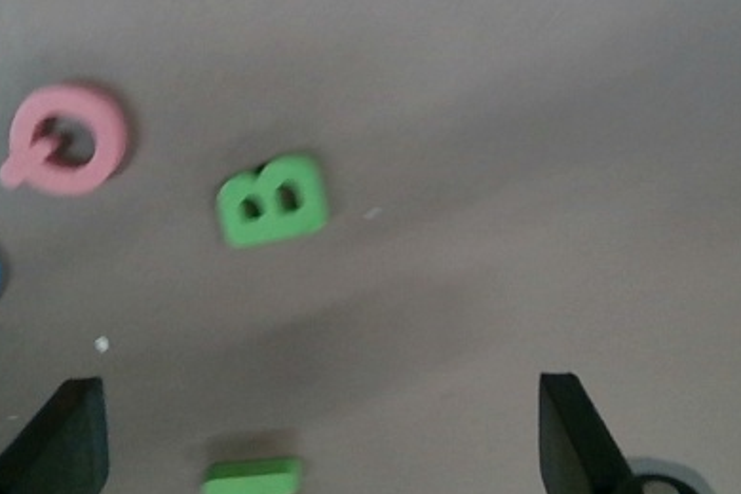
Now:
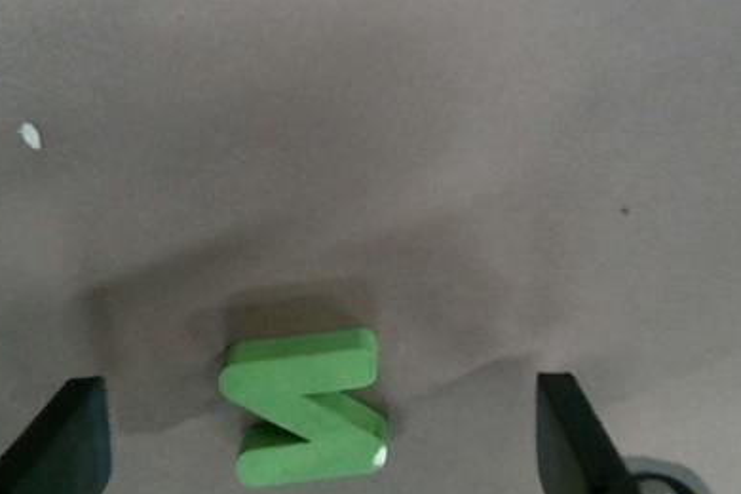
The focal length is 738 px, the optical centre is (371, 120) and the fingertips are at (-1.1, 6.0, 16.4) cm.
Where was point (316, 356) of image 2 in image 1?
[261, 476]
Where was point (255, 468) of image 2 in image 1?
out of view
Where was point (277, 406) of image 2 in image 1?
out of view
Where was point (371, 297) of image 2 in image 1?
[297, 441]
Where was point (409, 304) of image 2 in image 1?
[320, 446]
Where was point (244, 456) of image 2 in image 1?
out of view
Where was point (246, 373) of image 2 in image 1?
[218, 485]
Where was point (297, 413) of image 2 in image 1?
out of view
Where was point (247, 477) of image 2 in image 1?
out of view
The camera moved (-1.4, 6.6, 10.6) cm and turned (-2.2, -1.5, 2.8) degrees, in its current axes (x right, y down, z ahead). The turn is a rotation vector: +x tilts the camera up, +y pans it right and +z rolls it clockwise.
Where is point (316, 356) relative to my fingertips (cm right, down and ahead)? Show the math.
In image 1: (261, 476)
Lens distortion: too large to triangulate
Depth ≈ 14.5 cm
Right of the camera = (x − centre x) × depth / focal length = (316 − 371) × 14.5 / 738 = -1.1 cm
Down from the camera = (y − centre y) × depth / focal length = (356 − 120) × 14.5 / 738 = 4.6 cm
Offset = (right, down, depth) − fingertips = (-1.1, 4.6, 14.5) − (-1.1, 6.0, 16.4) = (0.0, -1.4, -1.9) cm
Between the fingers? maybe
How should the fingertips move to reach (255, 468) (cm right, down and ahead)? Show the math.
In image 1: out of view, so can't triangulate
Depth ≈ 15.1 cm
Right of the camera = (x − centre x) × depth / focal length = (255 − 371) × 15.1 / 738 = -2.4 cm
Down from the camera = (y − centre y) × depth / focal length = (468 − 120) × 15.1 / 738 = 7.1 cm
Offset = (right, down, depth) − fingertips = (-2.4, 7.1, 15.1) − (-1.1, 6.0, 16.4) = (-1.3, 1.1, -1.3) cm
Between the fingers? maybe
